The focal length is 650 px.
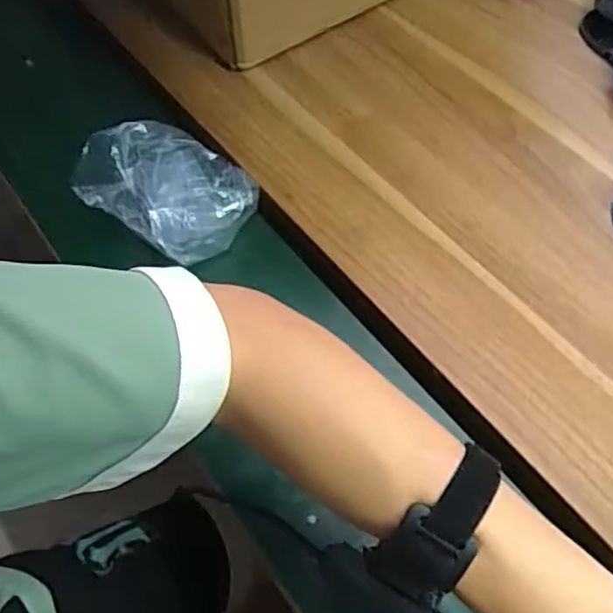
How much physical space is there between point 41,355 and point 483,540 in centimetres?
20.9

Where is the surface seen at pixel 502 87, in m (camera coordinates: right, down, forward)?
(0.186, -0.207, 0.630)

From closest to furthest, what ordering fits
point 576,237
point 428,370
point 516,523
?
point 516,523, point 428,370, point 576,237

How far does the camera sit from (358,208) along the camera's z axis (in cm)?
56.2

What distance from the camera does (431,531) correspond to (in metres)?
0.30

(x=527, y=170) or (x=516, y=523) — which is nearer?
(x=516, y=523)

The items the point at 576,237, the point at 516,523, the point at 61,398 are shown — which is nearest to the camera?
the point at 61,398

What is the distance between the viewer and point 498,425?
469 millimetres

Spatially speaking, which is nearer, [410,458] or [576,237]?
[410,458]

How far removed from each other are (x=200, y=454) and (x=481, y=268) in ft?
0.87

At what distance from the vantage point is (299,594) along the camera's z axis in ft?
1.49

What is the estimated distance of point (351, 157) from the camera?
1.929ft

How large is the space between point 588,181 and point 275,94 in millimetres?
296

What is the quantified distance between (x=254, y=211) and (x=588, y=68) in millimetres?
364

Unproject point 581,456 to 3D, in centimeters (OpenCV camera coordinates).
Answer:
(18.9, 10.3, 45.1)

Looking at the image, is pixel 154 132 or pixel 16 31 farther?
pixel 16 31

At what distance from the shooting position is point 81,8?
0.71 metres

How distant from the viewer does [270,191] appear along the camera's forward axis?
0.57 metres

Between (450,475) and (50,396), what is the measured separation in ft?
0.60

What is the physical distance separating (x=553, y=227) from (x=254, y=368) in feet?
1.14

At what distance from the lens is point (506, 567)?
293 millimetres

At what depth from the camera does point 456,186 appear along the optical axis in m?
0.58

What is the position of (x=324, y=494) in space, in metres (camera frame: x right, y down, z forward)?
(0.009, 0.091, 0.316)
